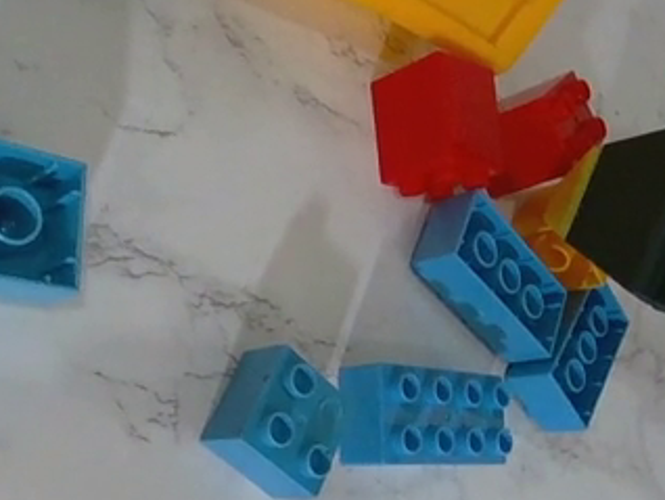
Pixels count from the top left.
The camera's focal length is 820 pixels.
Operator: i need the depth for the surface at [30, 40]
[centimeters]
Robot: approx. 21.4 cm
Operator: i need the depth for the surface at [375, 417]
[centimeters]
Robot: approx. 24.9 cm
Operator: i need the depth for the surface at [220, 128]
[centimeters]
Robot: approx. 25.2 cm
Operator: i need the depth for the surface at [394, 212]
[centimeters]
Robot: approx. 30.1 cm
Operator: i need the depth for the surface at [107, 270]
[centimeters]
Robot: approx. 21.4 cm
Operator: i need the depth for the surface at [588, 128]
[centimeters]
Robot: approx. 32.7 cm
